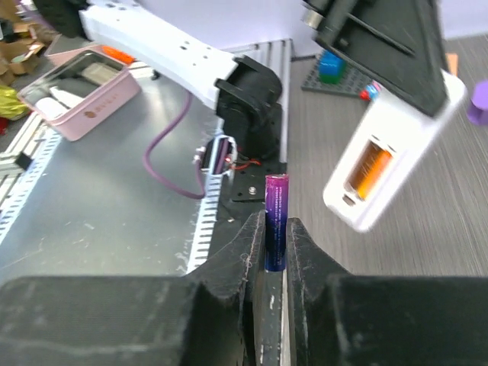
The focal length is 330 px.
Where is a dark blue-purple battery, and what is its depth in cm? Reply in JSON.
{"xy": [277, 182], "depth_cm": 14.1}
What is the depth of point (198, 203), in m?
0.498
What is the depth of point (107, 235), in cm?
49.5
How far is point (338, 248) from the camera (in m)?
0.416
